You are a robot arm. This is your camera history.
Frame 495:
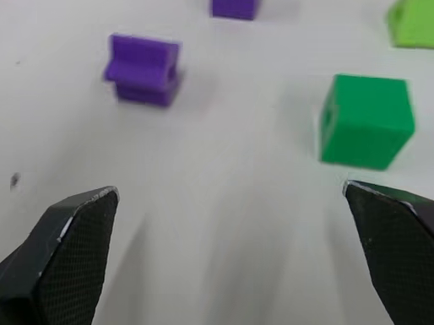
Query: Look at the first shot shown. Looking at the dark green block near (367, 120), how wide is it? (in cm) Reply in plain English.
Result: It measures about 3.8 centimetres.
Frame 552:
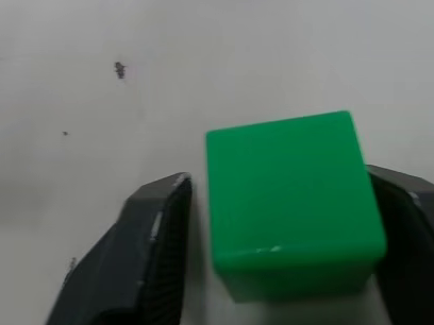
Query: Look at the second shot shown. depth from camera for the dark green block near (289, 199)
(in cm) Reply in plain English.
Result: The camera is 7.4 centimetres from the dark green block near (289, 199).
